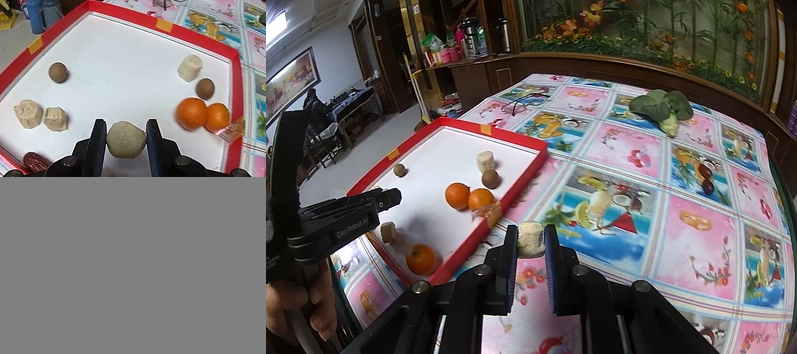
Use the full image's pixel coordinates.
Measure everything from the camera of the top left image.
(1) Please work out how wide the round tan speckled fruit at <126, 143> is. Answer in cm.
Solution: ~2.6 cm.
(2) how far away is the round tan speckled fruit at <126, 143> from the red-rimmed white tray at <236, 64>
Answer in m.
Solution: ~0.214 m.
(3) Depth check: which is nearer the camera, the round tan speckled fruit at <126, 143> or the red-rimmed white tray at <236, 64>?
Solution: The round tan speckled fruit.
